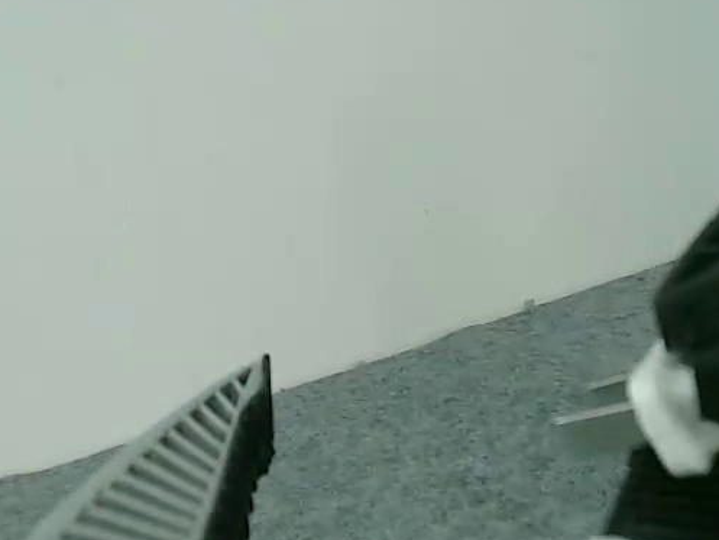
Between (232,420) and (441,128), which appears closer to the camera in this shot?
(232,420)

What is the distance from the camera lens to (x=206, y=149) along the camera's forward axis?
488mm

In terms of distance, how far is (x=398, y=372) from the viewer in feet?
1.828

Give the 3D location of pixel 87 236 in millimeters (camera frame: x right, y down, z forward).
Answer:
(-199, -24, 476)

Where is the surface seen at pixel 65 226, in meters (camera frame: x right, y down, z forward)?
(-0.212, -0.031, 0.467)

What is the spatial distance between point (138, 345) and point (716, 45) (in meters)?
0.596

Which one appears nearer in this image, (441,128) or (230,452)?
(230,452)

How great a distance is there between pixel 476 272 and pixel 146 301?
0.300m

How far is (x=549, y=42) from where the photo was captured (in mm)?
558

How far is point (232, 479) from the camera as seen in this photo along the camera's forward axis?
96 millimetres

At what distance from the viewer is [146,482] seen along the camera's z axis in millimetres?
89

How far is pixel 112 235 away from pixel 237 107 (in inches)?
5.25

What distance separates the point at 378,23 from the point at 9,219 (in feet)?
0.999

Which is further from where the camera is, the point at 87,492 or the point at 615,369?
the point at 615,369

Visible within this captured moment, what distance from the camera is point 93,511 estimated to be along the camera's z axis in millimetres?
83

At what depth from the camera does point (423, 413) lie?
0.499m

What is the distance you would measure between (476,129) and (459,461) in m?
0.280

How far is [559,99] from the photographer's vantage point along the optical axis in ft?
1.912

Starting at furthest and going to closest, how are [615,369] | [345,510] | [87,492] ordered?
[615,369], [345,510], [87,492]

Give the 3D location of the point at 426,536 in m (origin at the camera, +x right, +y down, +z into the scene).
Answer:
(0.039, 0.156, 0.388)

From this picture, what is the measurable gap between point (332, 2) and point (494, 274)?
0.954ft

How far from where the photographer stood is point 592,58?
1.903 ft

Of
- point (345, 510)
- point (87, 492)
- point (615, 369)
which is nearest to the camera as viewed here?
point (87, 492)
